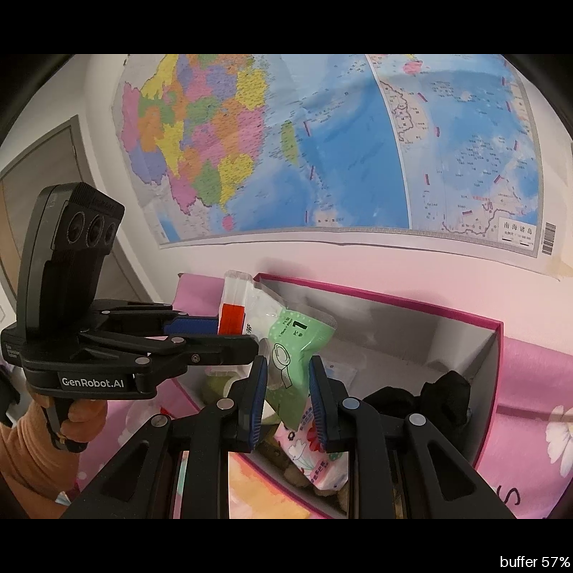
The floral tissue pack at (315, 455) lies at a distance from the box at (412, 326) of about 13.9 cm.
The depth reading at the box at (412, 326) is 18.1 cm.
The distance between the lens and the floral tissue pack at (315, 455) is 11.8 cm.
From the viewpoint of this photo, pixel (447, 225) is 14.2 cm away.
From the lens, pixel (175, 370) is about 9.4 cm away.
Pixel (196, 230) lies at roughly 41.8 cm from the camera.
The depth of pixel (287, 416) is 11.8 cm.
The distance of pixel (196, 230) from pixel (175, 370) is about 40.0 cm.
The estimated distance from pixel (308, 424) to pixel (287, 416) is 3.5 cm.
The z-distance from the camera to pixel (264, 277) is 28.2 cm.
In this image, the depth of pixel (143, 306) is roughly 14.7 cm.
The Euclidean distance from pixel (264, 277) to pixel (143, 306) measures 16.3 cm.
